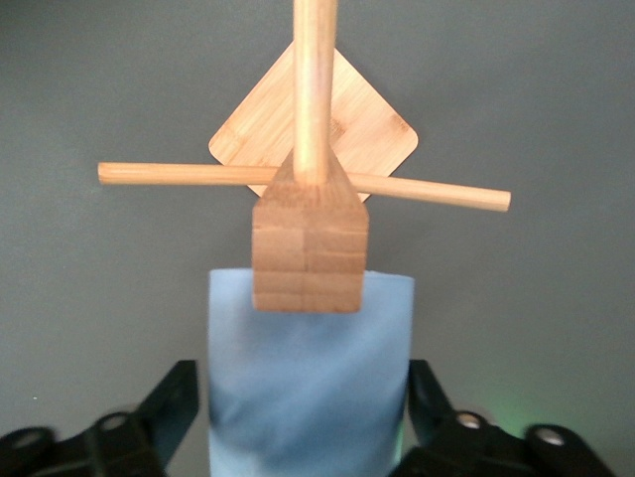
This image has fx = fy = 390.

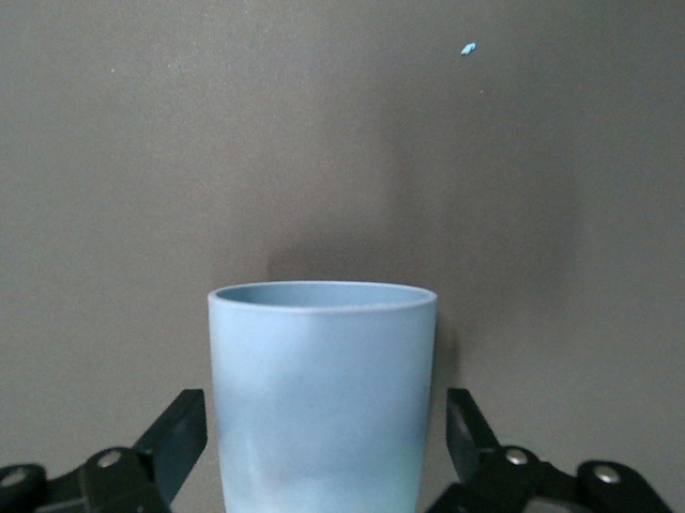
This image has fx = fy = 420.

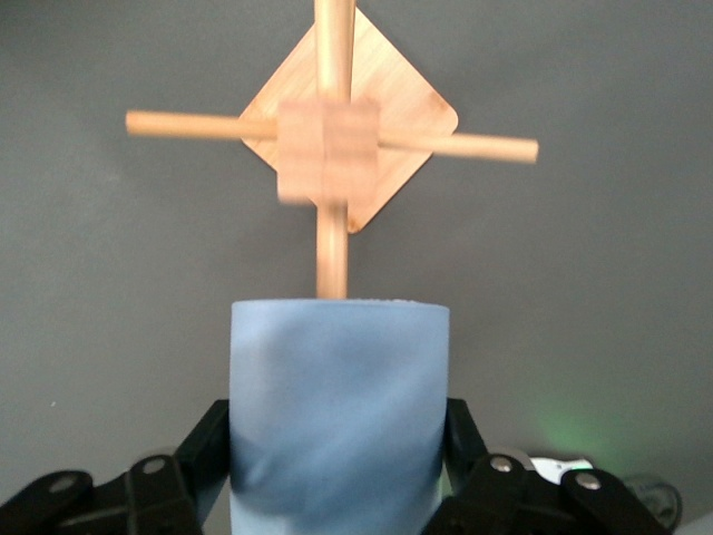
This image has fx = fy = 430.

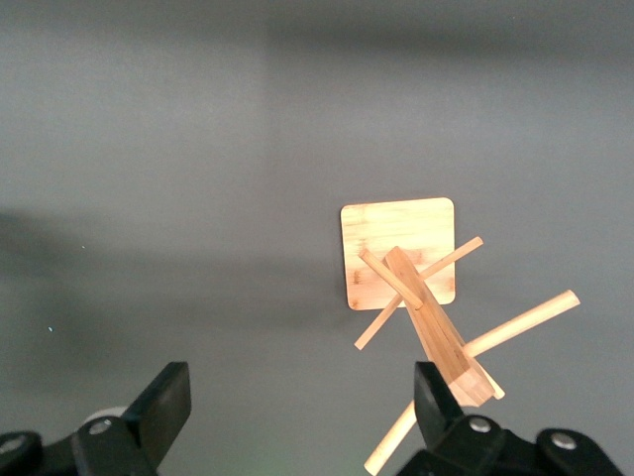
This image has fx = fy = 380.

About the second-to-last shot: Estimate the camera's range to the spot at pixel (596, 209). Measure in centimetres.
46.4
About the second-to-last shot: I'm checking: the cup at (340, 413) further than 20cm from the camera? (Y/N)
N
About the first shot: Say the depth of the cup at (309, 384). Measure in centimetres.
11.5
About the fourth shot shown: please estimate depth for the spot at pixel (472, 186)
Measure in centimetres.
55.1
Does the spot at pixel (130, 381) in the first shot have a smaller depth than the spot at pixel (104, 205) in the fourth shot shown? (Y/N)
Y
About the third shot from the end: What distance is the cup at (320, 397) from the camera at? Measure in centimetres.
11.7
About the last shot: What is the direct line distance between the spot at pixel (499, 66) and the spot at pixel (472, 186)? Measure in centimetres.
16.4
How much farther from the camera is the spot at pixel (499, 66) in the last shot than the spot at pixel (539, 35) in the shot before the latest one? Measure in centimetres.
10.8
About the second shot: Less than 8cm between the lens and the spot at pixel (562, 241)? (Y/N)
N
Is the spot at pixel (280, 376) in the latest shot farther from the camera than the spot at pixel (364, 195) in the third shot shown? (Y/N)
Y
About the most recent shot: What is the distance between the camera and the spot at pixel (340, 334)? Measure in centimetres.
60.6
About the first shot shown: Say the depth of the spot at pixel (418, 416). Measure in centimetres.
13.1
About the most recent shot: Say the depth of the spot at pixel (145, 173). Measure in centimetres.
56.6
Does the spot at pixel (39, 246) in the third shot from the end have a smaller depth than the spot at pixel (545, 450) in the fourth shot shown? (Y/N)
N
